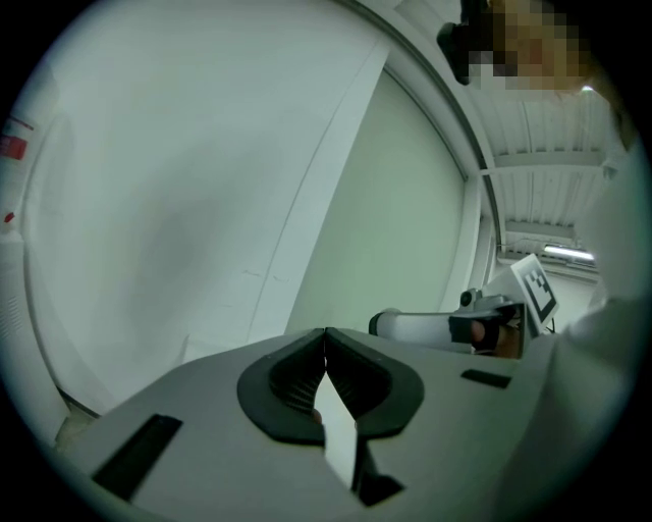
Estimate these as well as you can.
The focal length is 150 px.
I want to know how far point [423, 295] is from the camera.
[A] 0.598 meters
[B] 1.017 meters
B
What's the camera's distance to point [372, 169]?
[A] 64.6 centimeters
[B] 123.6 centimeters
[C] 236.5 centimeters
A
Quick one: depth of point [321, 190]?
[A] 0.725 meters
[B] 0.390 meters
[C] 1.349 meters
B
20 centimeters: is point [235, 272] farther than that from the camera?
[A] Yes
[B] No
A
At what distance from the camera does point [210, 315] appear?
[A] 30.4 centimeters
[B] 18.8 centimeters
A
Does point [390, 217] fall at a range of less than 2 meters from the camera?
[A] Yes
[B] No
A
